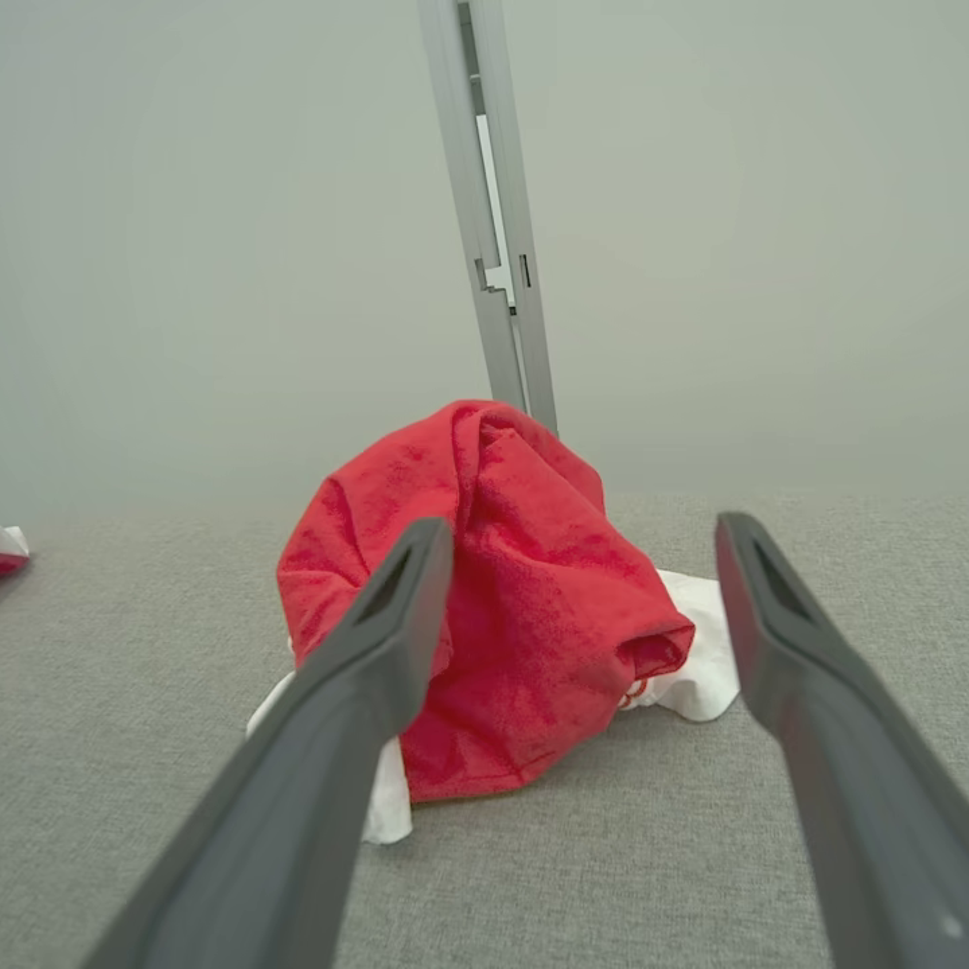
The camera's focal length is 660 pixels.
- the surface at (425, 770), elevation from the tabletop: 1.5 centimetres
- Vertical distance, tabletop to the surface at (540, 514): 9.8 centimetres
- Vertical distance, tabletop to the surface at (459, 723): 2.6 centimetres
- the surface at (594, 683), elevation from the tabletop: 5.1 centimetres
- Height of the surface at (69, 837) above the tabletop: 0.0 centimetres
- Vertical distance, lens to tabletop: 20.9 centimetres
